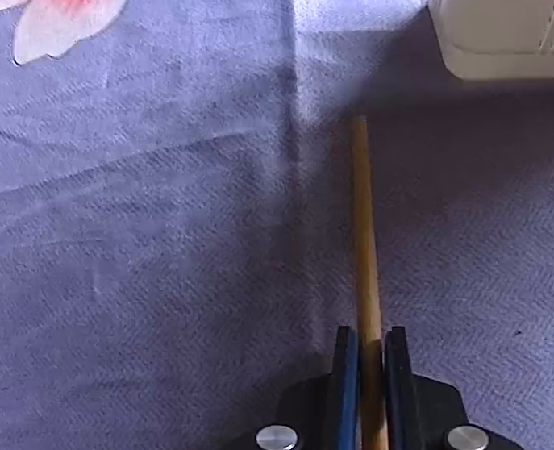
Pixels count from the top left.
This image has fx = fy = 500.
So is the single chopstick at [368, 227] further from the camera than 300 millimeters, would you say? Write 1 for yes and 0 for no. 0
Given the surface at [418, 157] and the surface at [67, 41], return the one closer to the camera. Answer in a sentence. For the surface at [418, 157] versus the surface at [67, 41], closer to the camera is the surface at [418, 157].
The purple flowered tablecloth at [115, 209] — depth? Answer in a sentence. The z-distance from the camera to the purple flowered tablecloth at [115, 209] is 167 millimeters.
